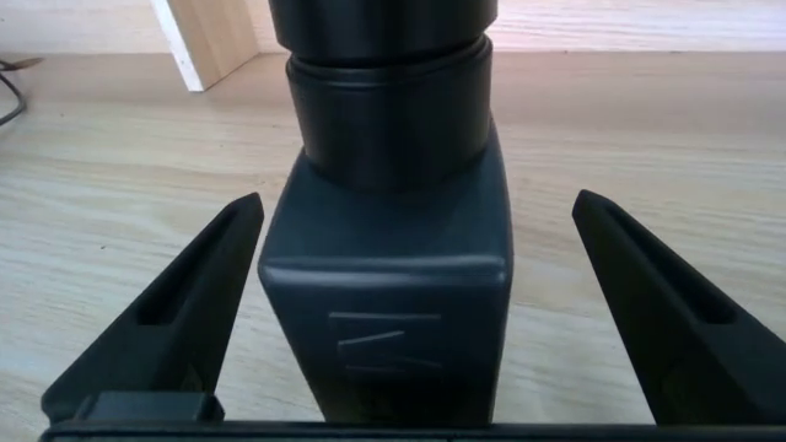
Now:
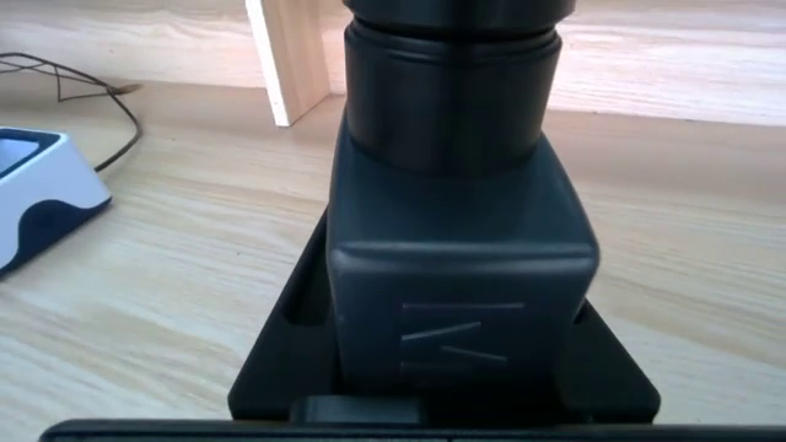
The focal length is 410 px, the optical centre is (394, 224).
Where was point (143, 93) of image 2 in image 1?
[40, 67]
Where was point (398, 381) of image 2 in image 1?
on the gripper
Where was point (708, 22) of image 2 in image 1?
out of view
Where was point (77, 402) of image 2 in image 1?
out of view
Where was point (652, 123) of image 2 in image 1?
[633, 58]
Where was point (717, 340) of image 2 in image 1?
hidden
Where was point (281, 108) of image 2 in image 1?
[191, 69]
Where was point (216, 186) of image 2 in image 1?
[98, 165]
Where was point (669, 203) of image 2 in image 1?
[661, 147]
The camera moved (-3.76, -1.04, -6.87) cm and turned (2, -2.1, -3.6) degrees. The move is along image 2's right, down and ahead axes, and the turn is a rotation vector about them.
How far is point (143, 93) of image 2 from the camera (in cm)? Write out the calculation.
In image 1: (40, 67)
Lens distortion: small
Without the rotation = (40, 67) rotated by (-2, 2.1, 3.6) degrees = (79, 67)
Shift in x = 79 − 143 = -64 px
Pixels from centre = 79 − 394 = -315 px
Depth = (focal length × move right − pixels from centre × move ahead) / shift = (410 × (-3.76) − (-315) × (-6.87)) / (-64) = (-1541.6 − 2164.05) / (-64) = -3705.65 / (-64) = 57.9 cm
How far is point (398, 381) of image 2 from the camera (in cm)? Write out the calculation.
In image 1: it moves with the camera, so can't triangulate
Estimated depth ≈ 7.1 cm
